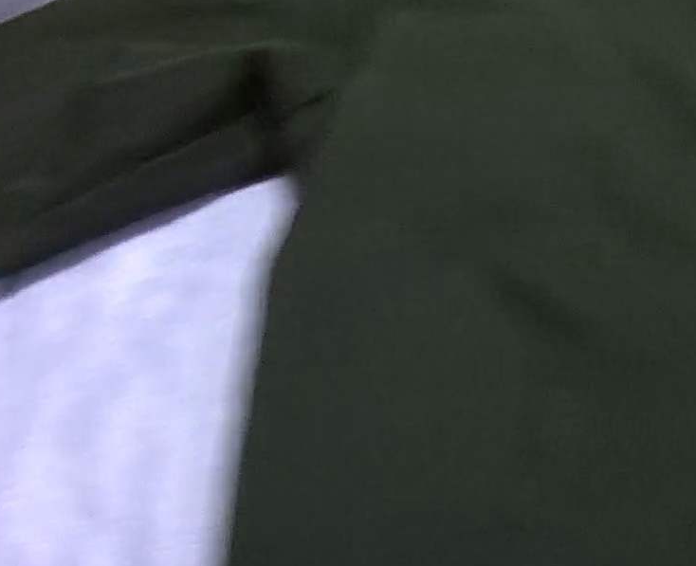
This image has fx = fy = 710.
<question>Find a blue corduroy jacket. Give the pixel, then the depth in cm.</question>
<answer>not found</answer>
<question>Give a pixel on a black jacket, and its distance along the optical axis in cm.</question>
<answer>(x=591, y=258), 27.5 cm</answer>
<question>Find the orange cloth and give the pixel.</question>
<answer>can't see any orange cloth</answer>
